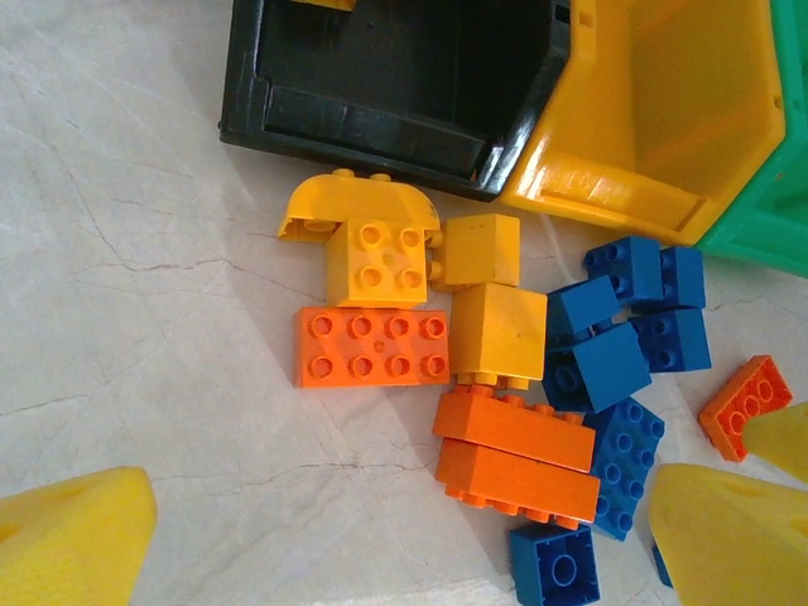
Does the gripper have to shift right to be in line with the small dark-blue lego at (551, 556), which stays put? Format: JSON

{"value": true}

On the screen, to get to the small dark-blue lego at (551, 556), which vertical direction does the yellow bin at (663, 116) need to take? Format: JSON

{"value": "down"}

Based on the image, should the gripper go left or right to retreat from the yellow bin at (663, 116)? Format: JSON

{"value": "left"}

